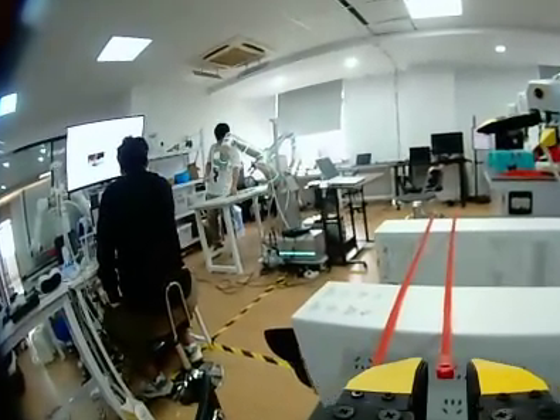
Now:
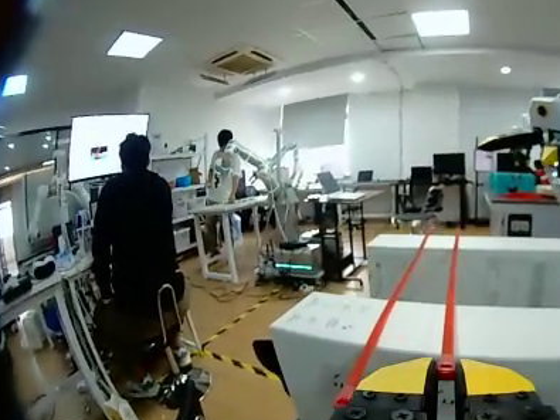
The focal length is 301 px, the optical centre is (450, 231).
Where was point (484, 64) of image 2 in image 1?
[478, 43]
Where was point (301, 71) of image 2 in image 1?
[294, 60]
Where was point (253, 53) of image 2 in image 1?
[244, 45]
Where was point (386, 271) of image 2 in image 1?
[393, 256]
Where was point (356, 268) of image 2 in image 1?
[359, 251]
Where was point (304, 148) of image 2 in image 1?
[300, 135]
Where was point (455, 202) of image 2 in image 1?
[455, 180]
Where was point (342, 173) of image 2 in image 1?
[340, 158]
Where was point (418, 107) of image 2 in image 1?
[414, 88]
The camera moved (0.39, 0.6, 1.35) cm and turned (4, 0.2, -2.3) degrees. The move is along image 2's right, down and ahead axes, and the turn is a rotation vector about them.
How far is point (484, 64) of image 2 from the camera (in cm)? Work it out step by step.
In image 1: (478, 43)
Lens distortion: too large to triangulate
Depth by eye ≈ 393.3 cm
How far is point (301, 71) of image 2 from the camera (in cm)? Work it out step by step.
In image 1: (294, 60)
Lens distortion: too large to triangulate
Depth by eye ≈ 349.4 cm
